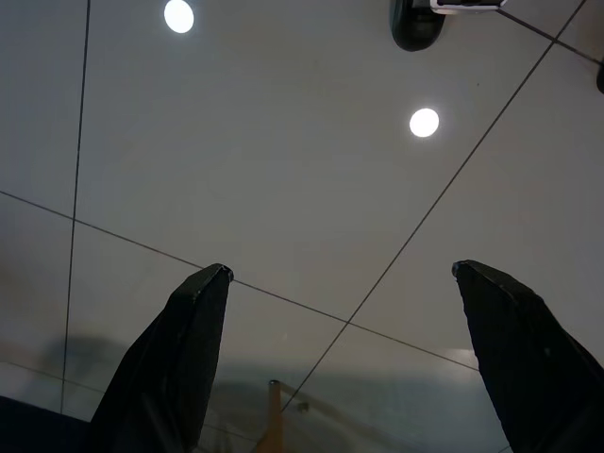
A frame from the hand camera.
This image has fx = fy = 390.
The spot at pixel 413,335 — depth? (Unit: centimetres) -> around 83 cm
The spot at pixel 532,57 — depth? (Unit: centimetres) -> around 54 cm
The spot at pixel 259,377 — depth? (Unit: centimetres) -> around 92 cm
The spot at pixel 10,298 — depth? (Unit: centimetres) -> around 84 cm
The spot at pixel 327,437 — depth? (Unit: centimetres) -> around 104 cm
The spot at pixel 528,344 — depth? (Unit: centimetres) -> around 8 cm
